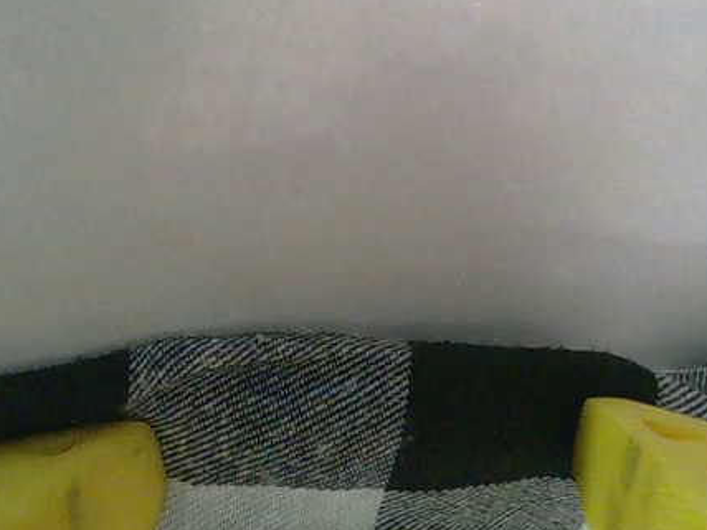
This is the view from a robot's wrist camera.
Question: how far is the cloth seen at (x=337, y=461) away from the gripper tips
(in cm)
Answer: ~0.4 cm

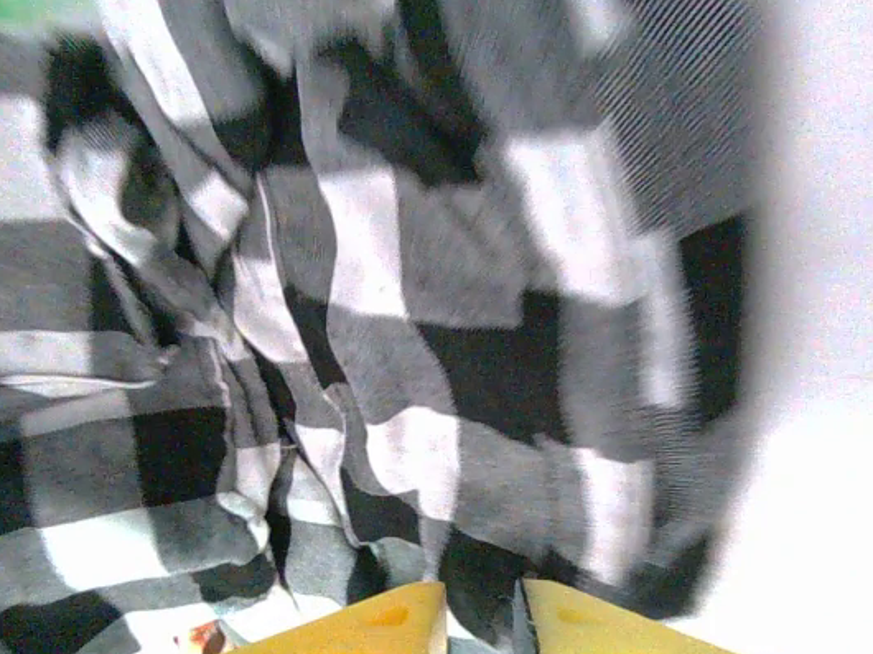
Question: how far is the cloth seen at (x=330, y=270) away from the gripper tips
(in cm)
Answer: ~12.8 cm

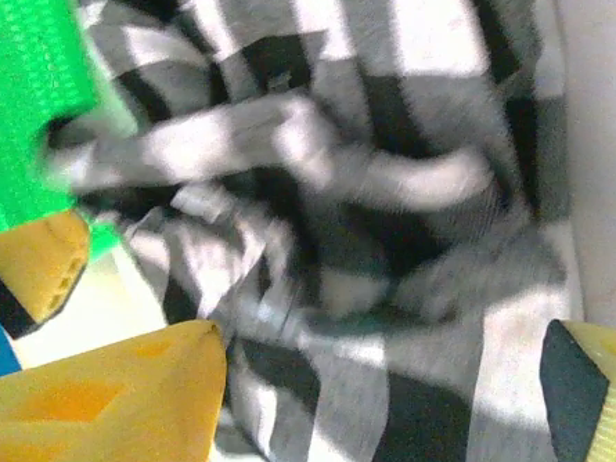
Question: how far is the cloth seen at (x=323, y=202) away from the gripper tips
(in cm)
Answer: ~9.0 cm

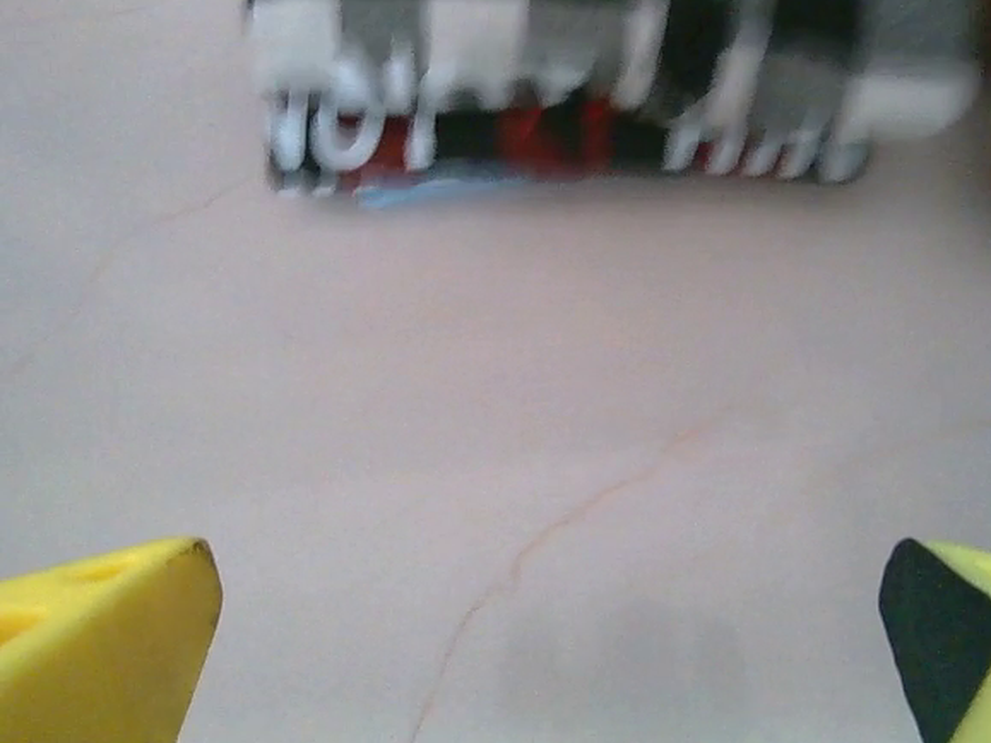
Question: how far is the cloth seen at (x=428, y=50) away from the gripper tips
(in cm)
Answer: ~21.6 cm

